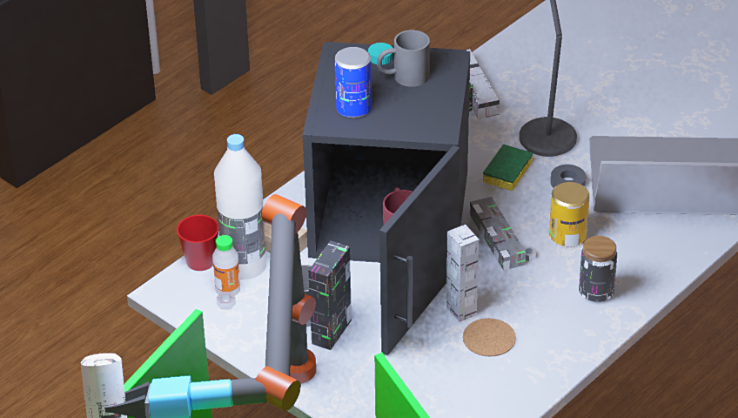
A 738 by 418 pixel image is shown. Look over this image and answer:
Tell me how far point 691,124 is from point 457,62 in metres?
0.615

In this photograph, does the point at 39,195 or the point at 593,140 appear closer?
the point at 593,140

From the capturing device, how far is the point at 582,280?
387.0 centimetres

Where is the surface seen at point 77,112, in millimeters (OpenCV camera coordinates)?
(-741, -245, 5222)

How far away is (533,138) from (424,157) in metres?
0.240

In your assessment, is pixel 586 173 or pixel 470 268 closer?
pixel 470 268

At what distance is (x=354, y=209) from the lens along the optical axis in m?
4.077

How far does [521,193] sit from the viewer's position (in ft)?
13.557

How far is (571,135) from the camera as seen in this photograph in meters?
4.243

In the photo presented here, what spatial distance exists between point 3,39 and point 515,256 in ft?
5.170

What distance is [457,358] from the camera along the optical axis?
378.1cm

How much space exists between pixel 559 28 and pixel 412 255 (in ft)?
1.976

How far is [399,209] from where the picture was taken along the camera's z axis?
363.1 centimetres

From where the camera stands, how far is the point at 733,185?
12.975 feet

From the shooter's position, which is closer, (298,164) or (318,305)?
(318,305)

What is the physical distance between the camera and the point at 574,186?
13.045 feet

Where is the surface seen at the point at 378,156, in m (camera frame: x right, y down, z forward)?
(0.019, -0.107, 4.184)
